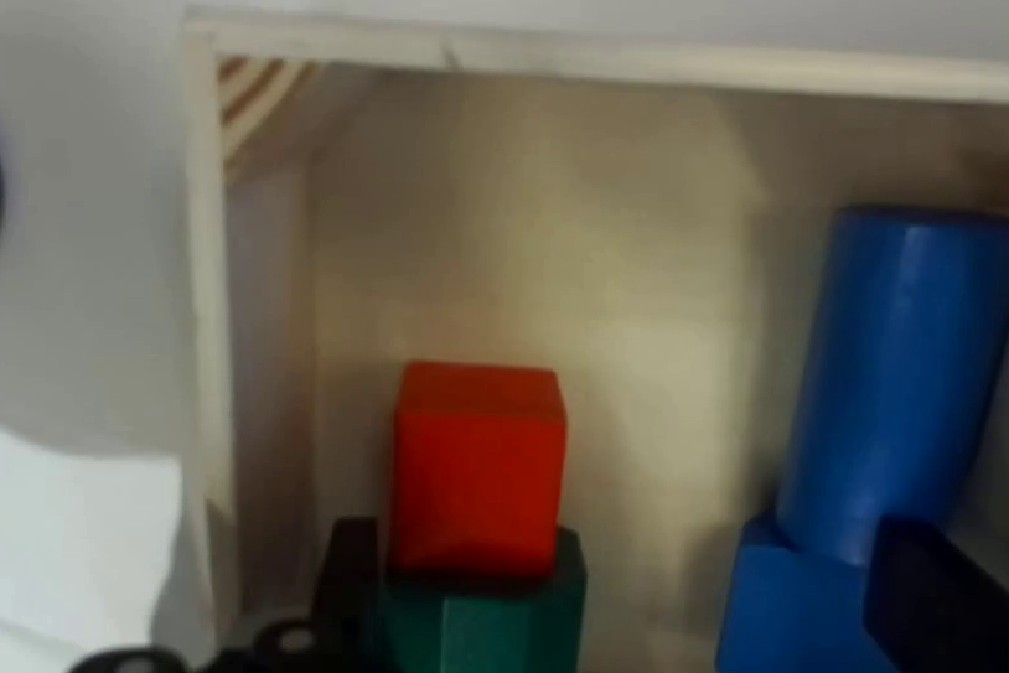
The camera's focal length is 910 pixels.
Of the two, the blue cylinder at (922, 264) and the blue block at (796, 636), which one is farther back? the blue block
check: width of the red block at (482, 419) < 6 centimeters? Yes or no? yes
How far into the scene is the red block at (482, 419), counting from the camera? 15.7 centimeters
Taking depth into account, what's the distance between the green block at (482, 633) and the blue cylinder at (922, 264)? 9.5 centimeters
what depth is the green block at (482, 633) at 15.9 centimeters
